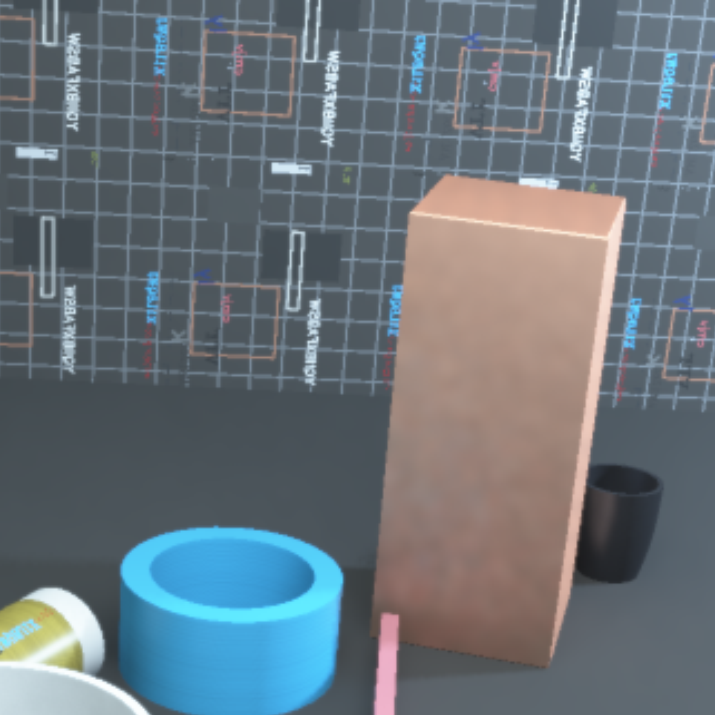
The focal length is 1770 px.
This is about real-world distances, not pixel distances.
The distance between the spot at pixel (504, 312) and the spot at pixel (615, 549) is 19.4 centimetres.
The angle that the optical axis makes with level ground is 18 deg.
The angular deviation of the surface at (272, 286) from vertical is 0 deg.
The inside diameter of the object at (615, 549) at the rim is 4.1 centimetres.
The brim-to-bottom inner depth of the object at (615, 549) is 4.9 centimetres.
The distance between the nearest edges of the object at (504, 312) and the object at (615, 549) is 2.2 centimetres.
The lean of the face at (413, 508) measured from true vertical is 0 deg.
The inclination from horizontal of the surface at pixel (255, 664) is 90 deg.
